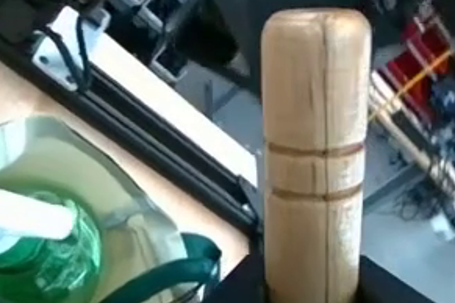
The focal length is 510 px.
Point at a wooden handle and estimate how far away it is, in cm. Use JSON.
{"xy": [318, 39], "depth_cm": 7.4}
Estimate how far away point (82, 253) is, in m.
0.28
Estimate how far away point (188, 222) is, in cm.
57.4
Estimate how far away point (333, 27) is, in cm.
7.4
